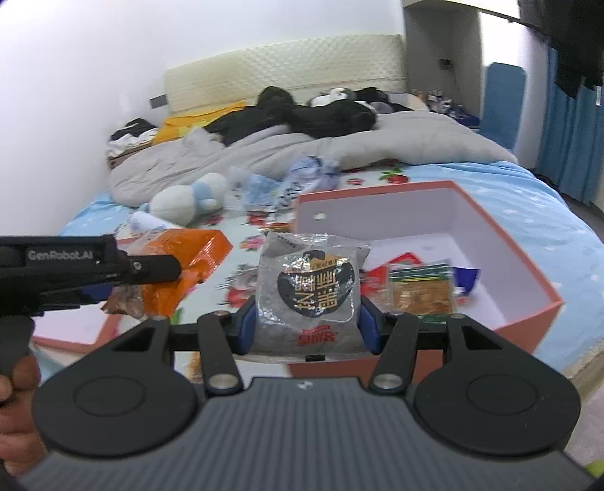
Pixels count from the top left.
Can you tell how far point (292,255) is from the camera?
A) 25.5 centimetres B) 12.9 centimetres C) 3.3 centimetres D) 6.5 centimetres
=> B
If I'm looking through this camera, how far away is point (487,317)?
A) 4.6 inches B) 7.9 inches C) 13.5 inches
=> C
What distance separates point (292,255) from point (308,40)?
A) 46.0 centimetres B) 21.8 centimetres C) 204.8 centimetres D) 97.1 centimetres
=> C
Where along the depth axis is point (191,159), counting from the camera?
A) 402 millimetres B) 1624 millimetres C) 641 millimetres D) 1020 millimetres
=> D
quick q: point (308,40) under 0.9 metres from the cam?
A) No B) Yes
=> A
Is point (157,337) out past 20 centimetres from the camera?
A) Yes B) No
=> B
